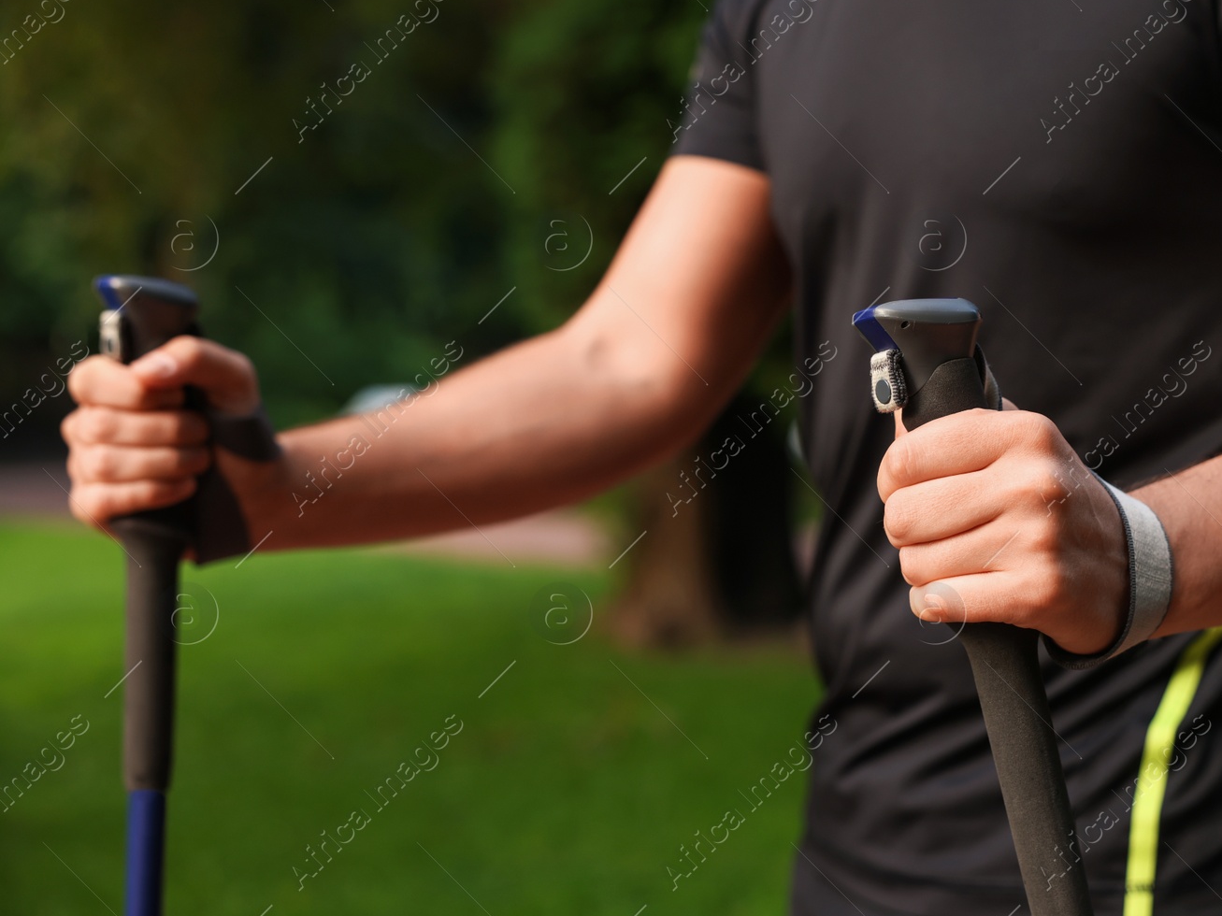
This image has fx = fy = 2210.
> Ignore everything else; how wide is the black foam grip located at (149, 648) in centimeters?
2.7 cm
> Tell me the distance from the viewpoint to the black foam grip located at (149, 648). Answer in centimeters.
118.4 cm
